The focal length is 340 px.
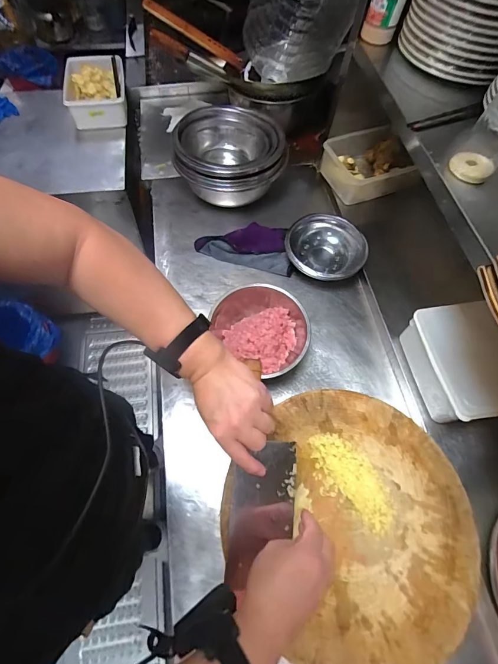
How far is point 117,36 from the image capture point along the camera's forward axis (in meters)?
2.021

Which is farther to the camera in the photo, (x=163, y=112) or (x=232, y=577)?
(x=163, y=112)

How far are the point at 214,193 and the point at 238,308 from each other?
0.287 meters

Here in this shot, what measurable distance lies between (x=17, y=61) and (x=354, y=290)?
7.625 feet

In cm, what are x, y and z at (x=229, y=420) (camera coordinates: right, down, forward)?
(-2.3, 10.2, 41.7)

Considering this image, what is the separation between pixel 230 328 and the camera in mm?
728

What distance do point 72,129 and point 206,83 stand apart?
17.27 inches

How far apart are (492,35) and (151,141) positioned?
2.696ft

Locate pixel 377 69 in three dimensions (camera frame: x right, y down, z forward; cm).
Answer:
(27.9, -56.8, 70.8)

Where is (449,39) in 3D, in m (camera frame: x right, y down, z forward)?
(0.329, -0.483, 0.538)

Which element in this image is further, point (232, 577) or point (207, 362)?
point (232, 577)

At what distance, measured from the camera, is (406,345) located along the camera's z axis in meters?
0.667

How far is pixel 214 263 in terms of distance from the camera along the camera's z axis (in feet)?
2.599

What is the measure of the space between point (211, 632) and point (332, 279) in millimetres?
592

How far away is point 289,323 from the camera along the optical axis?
0.703m

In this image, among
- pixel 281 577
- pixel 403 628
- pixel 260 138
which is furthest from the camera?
pixel 260 138

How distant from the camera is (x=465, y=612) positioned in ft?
1.581

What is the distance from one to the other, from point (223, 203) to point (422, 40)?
491 mm

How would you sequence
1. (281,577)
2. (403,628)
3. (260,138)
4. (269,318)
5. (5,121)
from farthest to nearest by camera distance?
(5,121) > (260,138) > (269,318) > (403,628) > (281,577)

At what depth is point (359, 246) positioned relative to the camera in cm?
76.1

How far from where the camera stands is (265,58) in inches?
30.60

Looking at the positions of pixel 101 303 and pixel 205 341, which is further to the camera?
pixel 205 341

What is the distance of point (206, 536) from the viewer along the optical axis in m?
0.599
